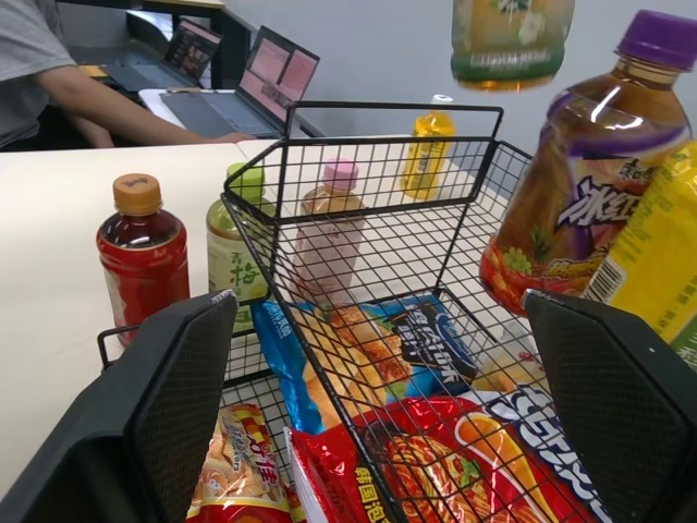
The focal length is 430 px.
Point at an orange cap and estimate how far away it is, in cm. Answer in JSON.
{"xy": [136, 191], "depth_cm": 27.6}
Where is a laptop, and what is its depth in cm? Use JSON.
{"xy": [279, 70], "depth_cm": 114.7}
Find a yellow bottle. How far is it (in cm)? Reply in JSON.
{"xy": [419, 180], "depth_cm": 66.4}
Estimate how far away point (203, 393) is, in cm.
8.0
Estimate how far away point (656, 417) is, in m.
0.062
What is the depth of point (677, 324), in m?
0.162
